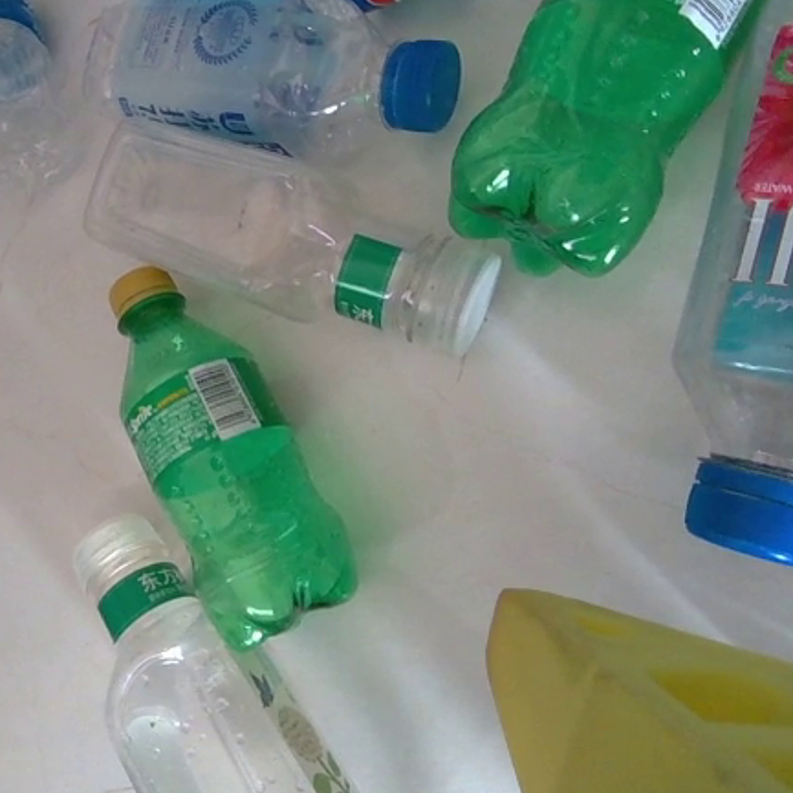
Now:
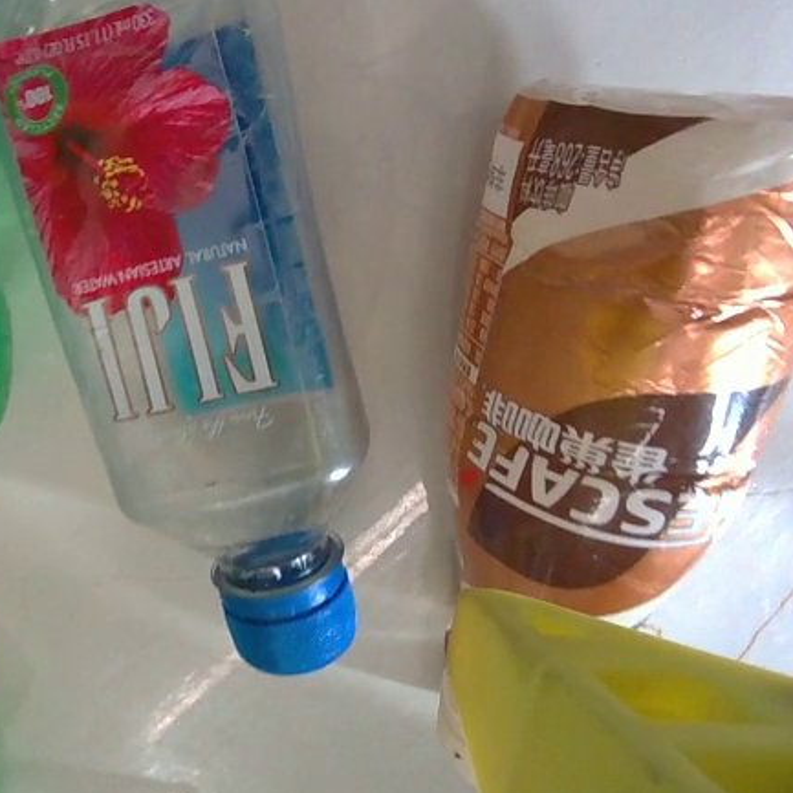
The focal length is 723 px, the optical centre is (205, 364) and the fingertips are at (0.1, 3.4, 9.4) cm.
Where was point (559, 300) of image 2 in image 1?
out of view
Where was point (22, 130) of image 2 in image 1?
[778, 79]
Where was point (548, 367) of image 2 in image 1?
out of view
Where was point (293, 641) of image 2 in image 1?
[761, 522]
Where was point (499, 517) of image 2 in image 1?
out of view
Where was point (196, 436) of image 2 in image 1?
out of view
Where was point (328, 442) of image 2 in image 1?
out of view
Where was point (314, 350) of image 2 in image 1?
out of view
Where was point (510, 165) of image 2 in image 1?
out of view
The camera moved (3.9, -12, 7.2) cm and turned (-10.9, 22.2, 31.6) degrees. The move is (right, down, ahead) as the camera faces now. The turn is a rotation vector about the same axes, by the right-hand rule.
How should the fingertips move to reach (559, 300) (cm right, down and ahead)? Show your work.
In image 1: out of view, so can't triangulate
Depth by eye ≈ 12.3 cm
Right of the camera = (x - centre x) * depth / focal length = (559 - 205) * 12.3 / 723 = 6.0 cm
Down from the camera = (y - centre y) * depth / focal length = (300 - 364) * 12.3 / 723 = -1.1 cm
From the fingertips = (right, down, depth) - fingertips = (6.0, -1.1, 12.3) - (0.1, 3.4, 9.4) = (5.9, -4.5, 2.9) cm
Would closing now pinch that exact spot? no
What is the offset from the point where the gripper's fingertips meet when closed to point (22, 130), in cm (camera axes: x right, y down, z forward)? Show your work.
In image 1: (778, 79)
Lens distortion: small
Corrected for the turn = (778, 79) rotated by (10.9, -22.2, -31.6) degrees = (224, -213)
Shift in y = -213 - 130 = -343 px
Pixels from centre = -213 - 364 = -577 px
Depth = (focal length * move down - pixels from centre * move ahead) / shift = (723 * (-12) - (-577) * 7.2) / (-343) = (-8676 - (-4154.4)) / (-343) = -4521.6 / (-343) = 13.2 cm
Right of the camera = (x - centre x) * depth / focal length = (22 - 205) * 13.2 / 723 = -3.3 cm
Down from the camera = (y - centre y) * depth / focal length = (130 - 364) * 13.2 / 723 = -4.3 cm
From the fingertips = (right, down, depth) - fingertips = (-3.3, -4.3, 13.2) - (0.1, 3.4, 9.4) = (-3.4, -7.7, 3.8) cm
Would closing now pinch that exact spot? no
